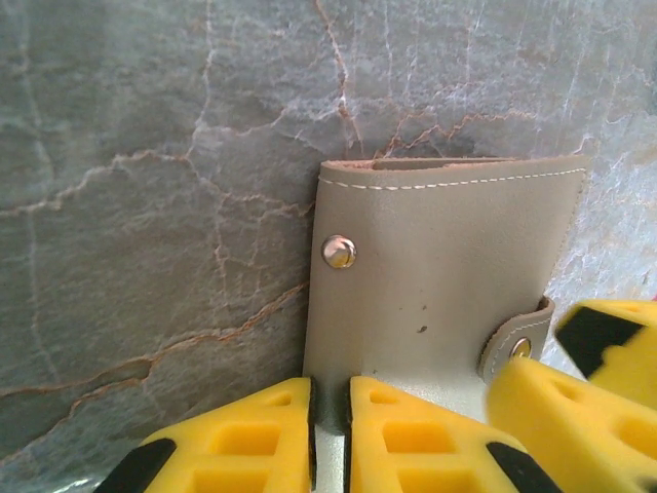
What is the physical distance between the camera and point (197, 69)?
0.06m

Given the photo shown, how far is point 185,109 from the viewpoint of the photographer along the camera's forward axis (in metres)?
0.06

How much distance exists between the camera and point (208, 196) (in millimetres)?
67

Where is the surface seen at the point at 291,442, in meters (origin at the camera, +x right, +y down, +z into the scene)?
(-0.005, 0.031, 0.064)

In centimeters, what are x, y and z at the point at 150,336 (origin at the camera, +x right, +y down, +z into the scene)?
(-3.0, 1.5, 7.0)

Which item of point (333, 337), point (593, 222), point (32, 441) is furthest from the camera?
point (593, 222)

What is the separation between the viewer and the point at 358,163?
8.3cm

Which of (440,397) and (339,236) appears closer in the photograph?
(339,236)

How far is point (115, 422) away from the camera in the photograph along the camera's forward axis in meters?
0.07

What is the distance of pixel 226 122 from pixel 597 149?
157 millimetres

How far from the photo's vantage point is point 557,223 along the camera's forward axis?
0.11m

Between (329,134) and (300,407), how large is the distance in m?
0.05

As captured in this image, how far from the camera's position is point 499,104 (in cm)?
10.8

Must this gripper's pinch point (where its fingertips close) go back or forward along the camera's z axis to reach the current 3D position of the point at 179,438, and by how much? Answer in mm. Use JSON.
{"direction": "back", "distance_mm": 29}

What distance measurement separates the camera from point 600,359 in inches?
4.60

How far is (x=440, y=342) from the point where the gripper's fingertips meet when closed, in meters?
0.03

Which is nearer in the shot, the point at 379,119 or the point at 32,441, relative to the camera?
the point at 32,441

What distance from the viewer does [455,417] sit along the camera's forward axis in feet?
0.23

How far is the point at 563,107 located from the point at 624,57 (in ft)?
0.13

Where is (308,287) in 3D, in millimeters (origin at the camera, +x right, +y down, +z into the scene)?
(-3, 9, 88)

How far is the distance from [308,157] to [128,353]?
0.05 meters

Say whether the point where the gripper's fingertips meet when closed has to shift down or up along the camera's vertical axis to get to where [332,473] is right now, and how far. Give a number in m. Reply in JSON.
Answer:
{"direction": "down", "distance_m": 0.020}

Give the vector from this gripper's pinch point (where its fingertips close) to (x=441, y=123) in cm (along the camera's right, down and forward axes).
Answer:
(2.7, -6.4, 0.3)

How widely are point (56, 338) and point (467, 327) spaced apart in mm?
87

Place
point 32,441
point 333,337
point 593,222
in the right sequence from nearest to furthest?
1. point 32,441
2. point 333,337
3. point 593,222

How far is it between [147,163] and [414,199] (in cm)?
4.7
